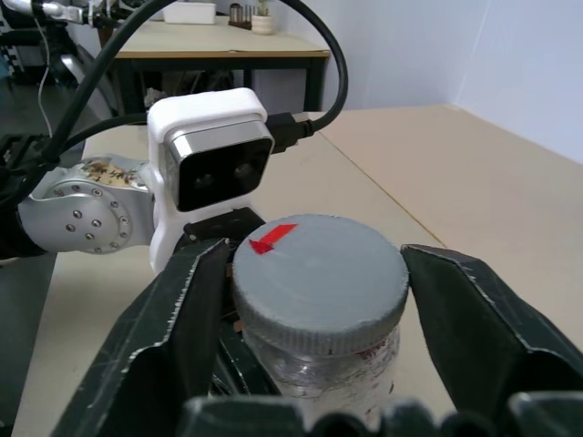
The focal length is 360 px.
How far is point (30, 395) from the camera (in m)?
0.245
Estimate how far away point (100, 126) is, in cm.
19.3
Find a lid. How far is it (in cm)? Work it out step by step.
Pixel: (319, 278)
Edges: (235, 285), (407, 285)
Apparent span = 407 − 235 = 172 px
Physical span ≈ 4.4 cm
Distance = focal length × physical span / apparent span = 360 × 4.4 / 172 = 9.2 cm
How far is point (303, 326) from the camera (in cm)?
8.5
